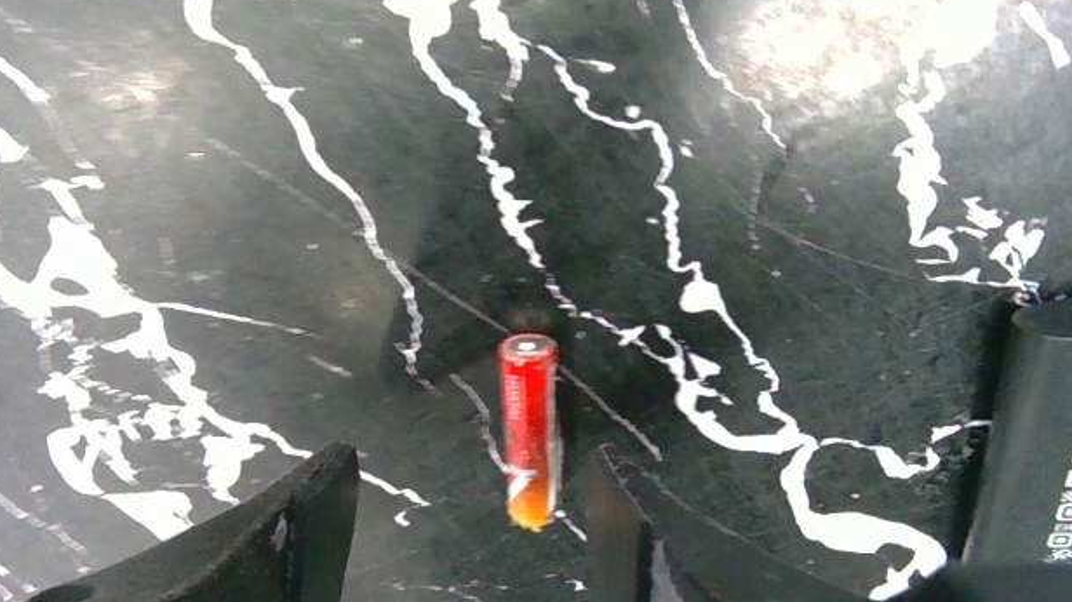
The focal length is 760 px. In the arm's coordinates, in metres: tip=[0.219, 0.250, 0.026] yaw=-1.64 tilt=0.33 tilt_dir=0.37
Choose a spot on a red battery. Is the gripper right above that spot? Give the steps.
Red battery: pixel (528, 350)
Going straight down, the gripper lands at: (478, 419)
Error right in the picture: about 0.011 m
Error up in the picture: about 0.022 m
Picture right, in the arm's axes = (cos(yaw), sin(yaw)) = (cos(-1.64), sin(-1.64)) = (-0.069, -0.998)
Picture up, in the arm's axes = (-sin(yaw), cos(yaw)) = (0.998, -0.069)
Move = error right * picture right + error up * picture up = 0.011 * (-0.069, -0.998) + 0.022 * (0.998, -0.069) = (0.021, -0.012) m
New position = tip + move = (0.219, 0.250) + (0.021, -0.012) = (0.240, 0.238) m
Length of the move = sqrt(0.021^2 + (-0.012)^2) = 0.024 m
Lined up (within 0.02 m)? 0.024 >= 0.02, so no
